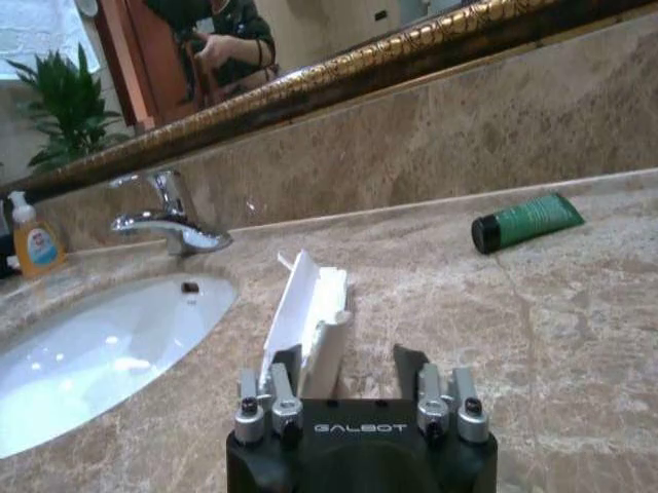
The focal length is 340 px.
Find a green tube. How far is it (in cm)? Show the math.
Location: (526, 221)
Opposite edges: (472, 238), (574, 206)
Size in the image = √((574 - 472)² + (238 - 206)²) = 107 px
Real size ≈ 9.8 cm
Distance from the camera = focal length × real size / size in the image = 340 × 9.8 / 107 = 31.1 cm
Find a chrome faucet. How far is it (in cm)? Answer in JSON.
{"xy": [171, 214], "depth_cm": 56.1}
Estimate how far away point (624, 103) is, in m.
0.36
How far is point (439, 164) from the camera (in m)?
0.46
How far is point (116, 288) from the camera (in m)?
0.60
